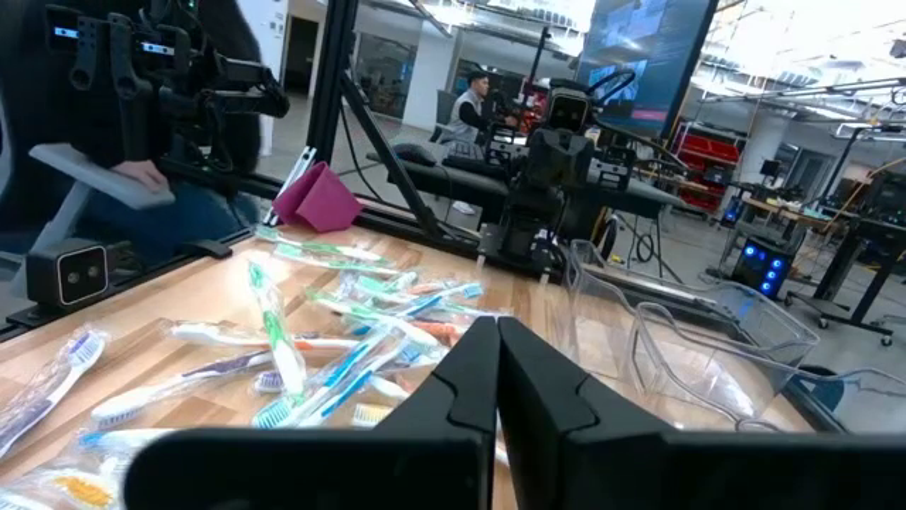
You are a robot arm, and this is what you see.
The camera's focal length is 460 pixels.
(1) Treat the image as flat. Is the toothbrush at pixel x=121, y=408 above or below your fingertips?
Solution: Below
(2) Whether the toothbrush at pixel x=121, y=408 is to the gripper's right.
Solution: Nope
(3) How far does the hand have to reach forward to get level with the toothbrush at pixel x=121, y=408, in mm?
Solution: Approximately 142 millimeters
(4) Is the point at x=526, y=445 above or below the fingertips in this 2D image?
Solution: Below
